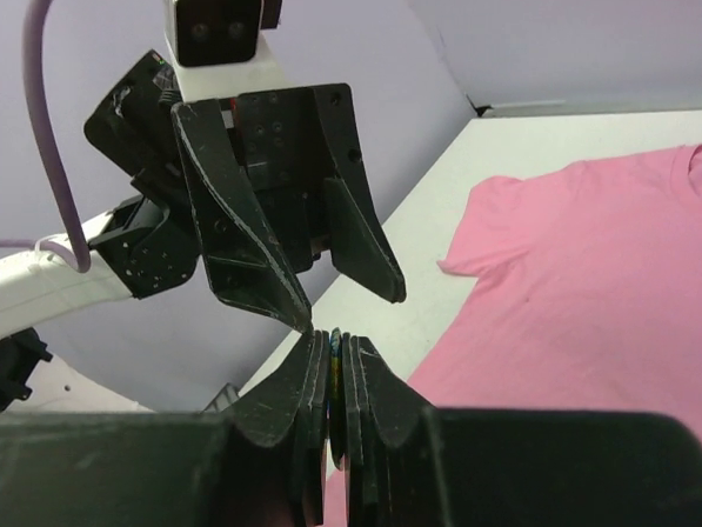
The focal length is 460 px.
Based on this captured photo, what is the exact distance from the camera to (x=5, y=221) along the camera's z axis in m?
0.63

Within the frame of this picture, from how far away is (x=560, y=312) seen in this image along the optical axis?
518mm

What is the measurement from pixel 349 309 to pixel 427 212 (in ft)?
0.72

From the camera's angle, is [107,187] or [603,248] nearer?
[603,248]

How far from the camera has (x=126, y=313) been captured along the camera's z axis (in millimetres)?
751

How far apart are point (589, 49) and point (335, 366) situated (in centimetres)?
73.9

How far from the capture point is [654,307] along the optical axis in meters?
0.46

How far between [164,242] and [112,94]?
0.10 meters

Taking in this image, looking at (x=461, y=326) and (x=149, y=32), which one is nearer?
(x=461, y=326)

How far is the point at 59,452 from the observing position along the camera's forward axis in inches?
1.17

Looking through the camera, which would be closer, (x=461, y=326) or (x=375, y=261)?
(x=375, y=261)

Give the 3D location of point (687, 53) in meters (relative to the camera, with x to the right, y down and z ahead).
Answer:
(0.419, -0.262, 0.585)

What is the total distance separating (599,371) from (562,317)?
7.9 centimetres

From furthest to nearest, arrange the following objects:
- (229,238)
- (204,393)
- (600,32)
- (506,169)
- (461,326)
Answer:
(204,393) → (506,169) → (600,32) → (461,326) → (229,238)

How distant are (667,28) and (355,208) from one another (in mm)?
586

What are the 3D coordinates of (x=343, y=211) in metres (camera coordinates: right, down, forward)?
(-0.004, -0.026, 0.232)

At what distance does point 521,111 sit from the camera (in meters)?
0.86

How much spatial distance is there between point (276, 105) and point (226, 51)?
0.122ft

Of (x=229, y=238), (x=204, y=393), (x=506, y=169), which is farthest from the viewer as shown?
(x=204, y=393)

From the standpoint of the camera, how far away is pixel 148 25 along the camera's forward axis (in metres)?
0.66

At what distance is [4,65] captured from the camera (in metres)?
0.59

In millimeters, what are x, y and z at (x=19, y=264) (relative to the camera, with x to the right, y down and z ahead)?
(-261, 0, 354)

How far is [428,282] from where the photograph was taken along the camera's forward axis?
69.5cm
